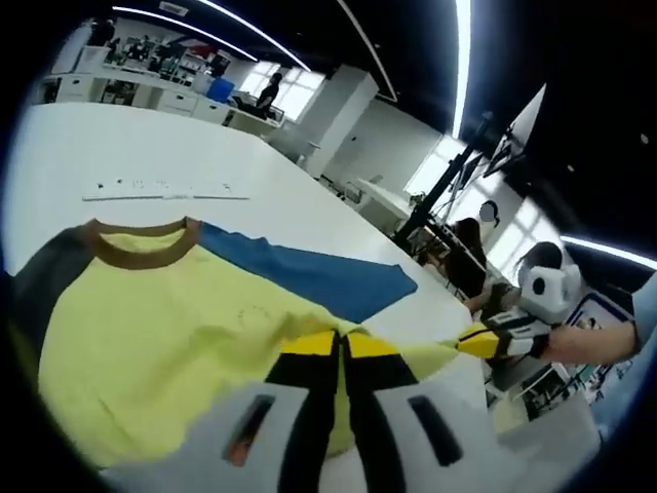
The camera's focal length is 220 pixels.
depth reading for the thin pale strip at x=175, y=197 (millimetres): 230
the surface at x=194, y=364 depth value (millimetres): 98
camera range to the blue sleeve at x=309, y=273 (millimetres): 281
